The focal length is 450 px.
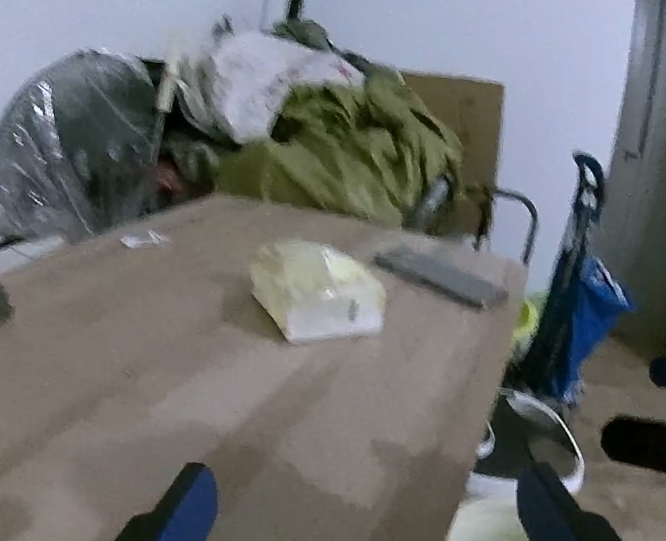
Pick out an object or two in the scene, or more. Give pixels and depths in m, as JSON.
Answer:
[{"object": "wooden table", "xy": [151, 433], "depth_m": 0.261}]

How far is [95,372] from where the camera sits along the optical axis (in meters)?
0.315

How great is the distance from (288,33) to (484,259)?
4.045 feet

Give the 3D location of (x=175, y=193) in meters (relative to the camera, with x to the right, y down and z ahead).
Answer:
(-0.357, -0.185, 0.970)

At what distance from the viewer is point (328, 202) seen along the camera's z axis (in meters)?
0.812

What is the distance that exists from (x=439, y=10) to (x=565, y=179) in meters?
0.974

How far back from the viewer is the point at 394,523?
0.214m

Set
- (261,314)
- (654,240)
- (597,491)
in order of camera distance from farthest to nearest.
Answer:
(654,240) > (597,491) > (261,314)

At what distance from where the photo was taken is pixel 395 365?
14.28 inches

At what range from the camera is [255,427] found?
0.915 ft

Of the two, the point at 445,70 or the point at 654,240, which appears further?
the point at 654,240

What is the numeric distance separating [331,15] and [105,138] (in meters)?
1.581

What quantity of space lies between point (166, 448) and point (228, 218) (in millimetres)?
517

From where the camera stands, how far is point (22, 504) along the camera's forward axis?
0.607ft

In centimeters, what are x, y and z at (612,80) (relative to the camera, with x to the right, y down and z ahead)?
(126.0, -95.5, 165.9)

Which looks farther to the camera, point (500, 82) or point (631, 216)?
point (631, 216)

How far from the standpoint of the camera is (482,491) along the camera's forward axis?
2.390 ft

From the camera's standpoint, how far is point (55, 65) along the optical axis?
66.8 centimetres
